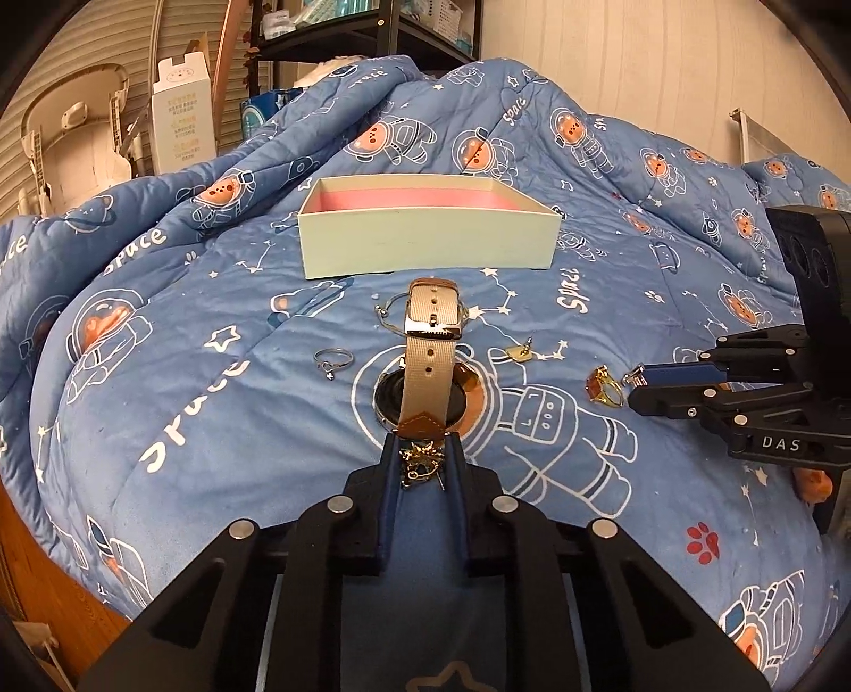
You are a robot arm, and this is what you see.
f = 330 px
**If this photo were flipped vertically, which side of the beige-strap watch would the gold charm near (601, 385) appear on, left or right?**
right

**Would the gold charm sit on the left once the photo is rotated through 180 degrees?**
yes

